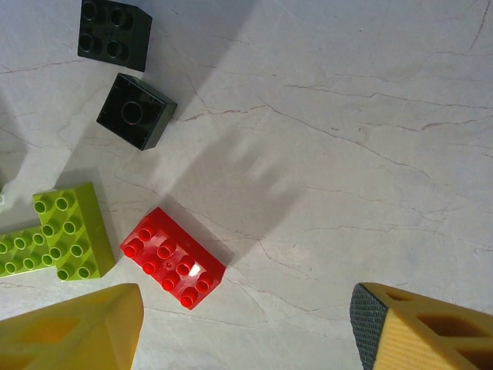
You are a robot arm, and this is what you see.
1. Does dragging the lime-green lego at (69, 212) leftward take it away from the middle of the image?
yes
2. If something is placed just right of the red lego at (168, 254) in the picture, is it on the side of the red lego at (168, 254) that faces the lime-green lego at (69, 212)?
no
